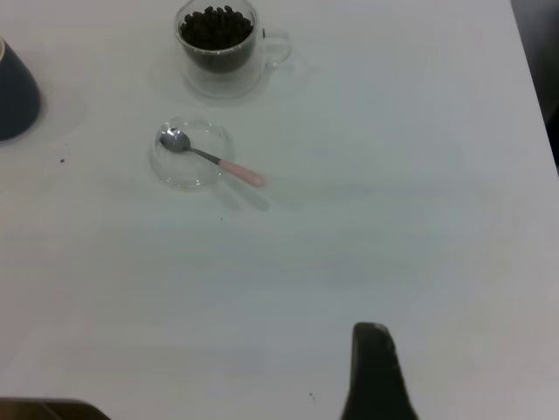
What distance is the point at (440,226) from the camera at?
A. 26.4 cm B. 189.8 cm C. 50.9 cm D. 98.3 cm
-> C
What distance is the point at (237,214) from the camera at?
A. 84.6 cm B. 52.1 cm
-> B
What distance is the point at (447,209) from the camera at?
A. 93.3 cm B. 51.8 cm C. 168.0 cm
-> B
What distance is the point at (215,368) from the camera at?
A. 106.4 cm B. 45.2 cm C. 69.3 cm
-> B
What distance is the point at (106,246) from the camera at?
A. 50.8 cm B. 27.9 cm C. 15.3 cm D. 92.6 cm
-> A
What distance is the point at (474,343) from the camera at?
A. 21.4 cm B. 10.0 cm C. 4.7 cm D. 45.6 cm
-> D
